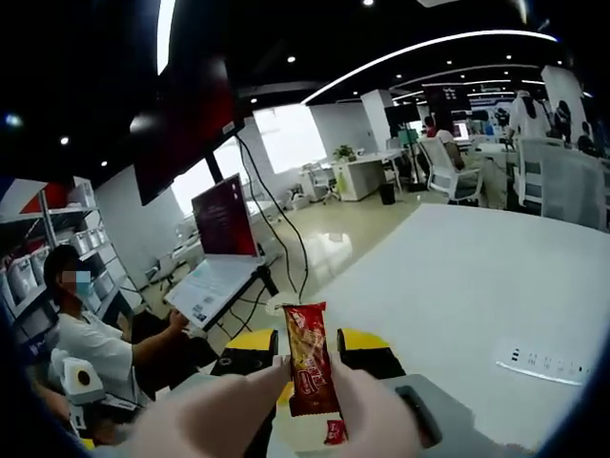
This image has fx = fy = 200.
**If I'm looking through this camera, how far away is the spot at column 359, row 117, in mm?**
5510

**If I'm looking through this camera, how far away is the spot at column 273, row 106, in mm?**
4329

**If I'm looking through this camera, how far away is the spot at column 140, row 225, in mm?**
2954

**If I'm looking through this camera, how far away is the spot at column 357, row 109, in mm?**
5426

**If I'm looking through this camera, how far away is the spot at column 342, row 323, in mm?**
393

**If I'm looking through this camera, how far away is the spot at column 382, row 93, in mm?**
4564

